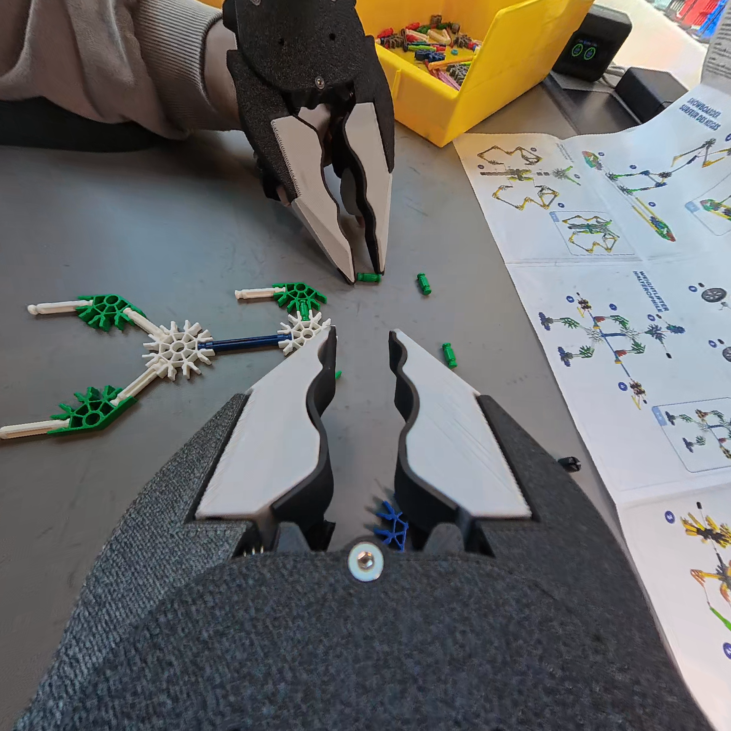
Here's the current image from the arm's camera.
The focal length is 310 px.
Point x=602, y=234 lies at roughly 11 in from the camera.
Point x=594, y=74 lies at roughly 17 in from the camera.
Point x=44, y=454 lies at roughly 6 in from the camera.
Point x=434, y=420 lies at roughly 3 in from the camera.
Point x=519, y=212 lies at roughly 11 in from the camera.
Point x=29, y=392 lies at roughly 6 in from the camera.
